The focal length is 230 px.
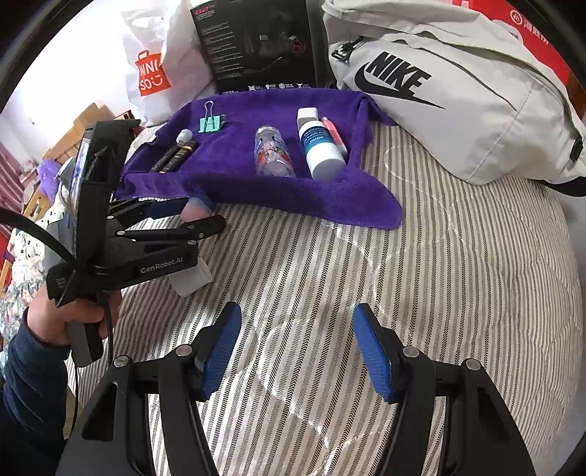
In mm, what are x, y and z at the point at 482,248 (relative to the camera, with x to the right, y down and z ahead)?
(183, -1, 169)

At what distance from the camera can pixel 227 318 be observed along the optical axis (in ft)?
0.321

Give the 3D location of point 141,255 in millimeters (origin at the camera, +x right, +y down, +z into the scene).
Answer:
(-102, 4, 121)

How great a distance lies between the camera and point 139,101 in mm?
322

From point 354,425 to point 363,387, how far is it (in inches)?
1.25

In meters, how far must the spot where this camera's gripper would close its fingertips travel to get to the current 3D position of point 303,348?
0.048

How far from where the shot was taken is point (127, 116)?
53.4 centimetres

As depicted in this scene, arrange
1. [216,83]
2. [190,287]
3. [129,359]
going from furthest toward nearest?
1. [216,83]
2. [190,287]
3. [129,359]

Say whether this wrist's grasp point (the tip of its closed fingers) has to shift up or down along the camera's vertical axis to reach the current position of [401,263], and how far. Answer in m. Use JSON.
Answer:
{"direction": "up", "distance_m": 0.024}

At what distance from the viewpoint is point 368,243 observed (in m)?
0.190

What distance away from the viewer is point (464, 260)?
0.167m

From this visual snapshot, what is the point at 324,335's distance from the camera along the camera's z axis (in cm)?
16.0

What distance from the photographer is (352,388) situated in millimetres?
138

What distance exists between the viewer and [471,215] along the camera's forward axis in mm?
187

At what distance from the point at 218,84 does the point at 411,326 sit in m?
0.511

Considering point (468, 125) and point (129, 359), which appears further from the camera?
point (468, 125)

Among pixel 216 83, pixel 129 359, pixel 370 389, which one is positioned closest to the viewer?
pixel 129 359

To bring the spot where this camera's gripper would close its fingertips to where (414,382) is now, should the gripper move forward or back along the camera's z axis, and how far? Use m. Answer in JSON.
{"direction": "back", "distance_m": 0.072}

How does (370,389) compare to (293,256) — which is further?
(293,256)

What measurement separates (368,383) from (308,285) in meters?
0.092

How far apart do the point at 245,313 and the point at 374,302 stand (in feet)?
0.340

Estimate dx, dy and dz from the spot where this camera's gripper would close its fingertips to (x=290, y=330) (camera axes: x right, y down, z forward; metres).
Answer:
(-0.007, 0.026, 0.037)

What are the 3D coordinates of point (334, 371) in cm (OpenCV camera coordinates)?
(2.7, 9.0, 14.6)

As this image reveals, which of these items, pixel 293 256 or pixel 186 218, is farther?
pixel 186 218

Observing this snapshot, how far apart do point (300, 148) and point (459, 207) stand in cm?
19.5

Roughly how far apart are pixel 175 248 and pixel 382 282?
16.0 cm

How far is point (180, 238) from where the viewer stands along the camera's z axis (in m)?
0.164
